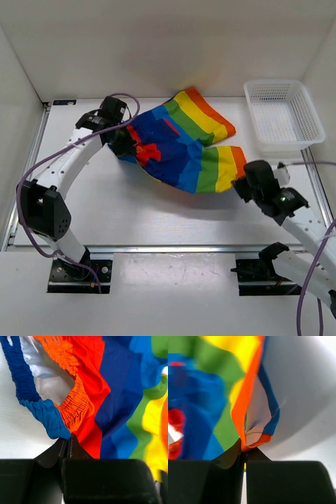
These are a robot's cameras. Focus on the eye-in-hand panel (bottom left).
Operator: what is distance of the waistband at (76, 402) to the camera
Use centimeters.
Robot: The waistband at (76, 402) sits about 19 centimeters away.
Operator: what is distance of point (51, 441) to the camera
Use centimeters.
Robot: Point (51, 441) sits about 35 centimeters away.
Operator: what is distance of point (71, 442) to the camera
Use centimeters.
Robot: Point (71, 442) sits about 11 centimeters away.
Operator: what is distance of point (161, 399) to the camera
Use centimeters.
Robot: Point (161, 399) sits about 39 centimeters away.
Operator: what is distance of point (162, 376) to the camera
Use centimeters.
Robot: Point (162, 376) sits about 38 centimeters away.
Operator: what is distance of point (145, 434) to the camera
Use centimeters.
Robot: Point (145, 434) sits about 39 centimeters away.
